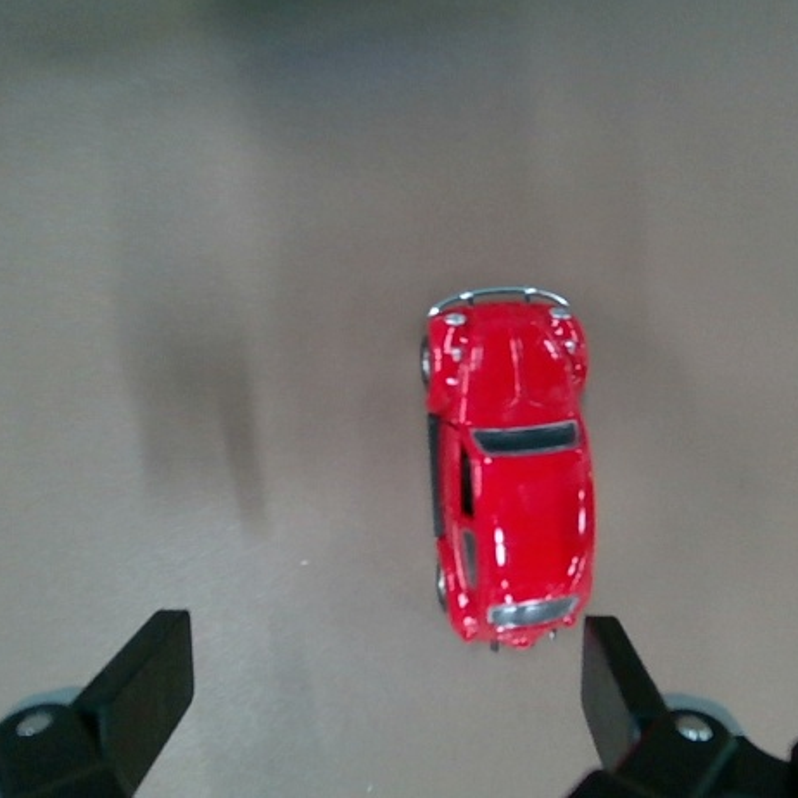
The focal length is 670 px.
left or right to line up w/ the toy near (513,496)?
right
